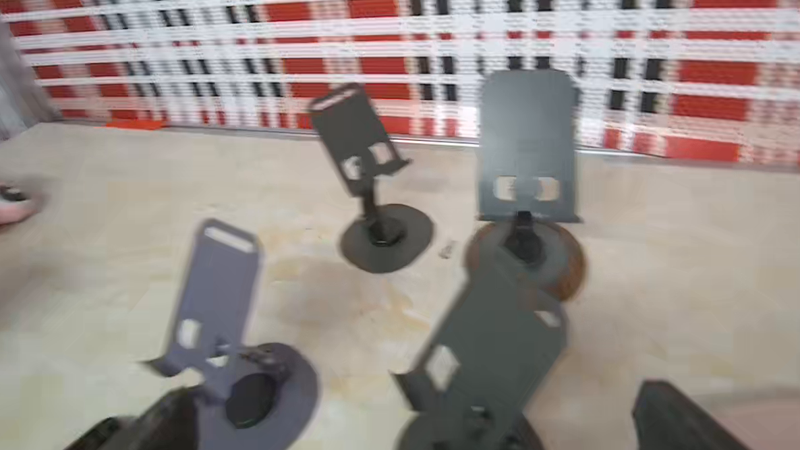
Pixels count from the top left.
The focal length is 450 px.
How far ahead of the fingertips is the grey phone stand at pixel x=258, y=399, measured along the gripper's pointing direction?
Still 13 cm.

Relative to the gripper, is the grey phone stand at pixel x=258, y=399 on the left? Return a boolean.
True

